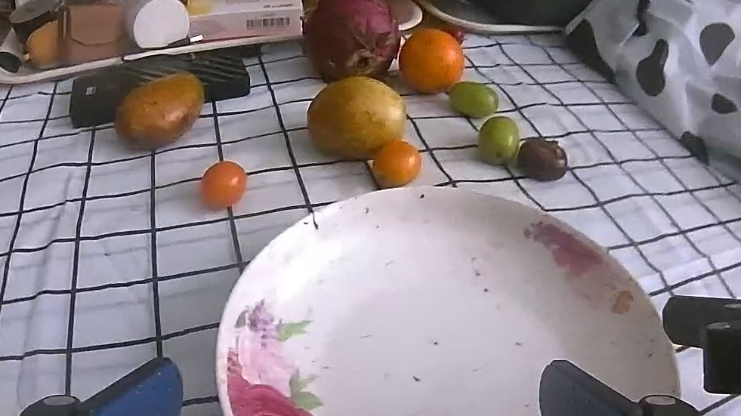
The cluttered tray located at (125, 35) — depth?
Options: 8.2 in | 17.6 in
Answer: 17.6 in
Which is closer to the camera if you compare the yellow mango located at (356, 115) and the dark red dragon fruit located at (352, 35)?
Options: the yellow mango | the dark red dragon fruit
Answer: the yellow mango
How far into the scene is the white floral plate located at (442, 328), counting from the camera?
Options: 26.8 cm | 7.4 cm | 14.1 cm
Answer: 26.8 cm
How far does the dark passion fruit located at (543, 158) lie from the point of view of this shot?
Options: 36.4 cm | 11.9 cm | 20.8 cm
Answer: 36.4 cm
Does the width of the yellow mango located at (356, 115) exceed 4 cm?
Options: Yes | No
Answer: Yes
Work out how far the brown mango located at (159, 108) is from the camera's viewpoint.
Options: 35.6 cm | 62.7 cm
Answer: 35.6 cm
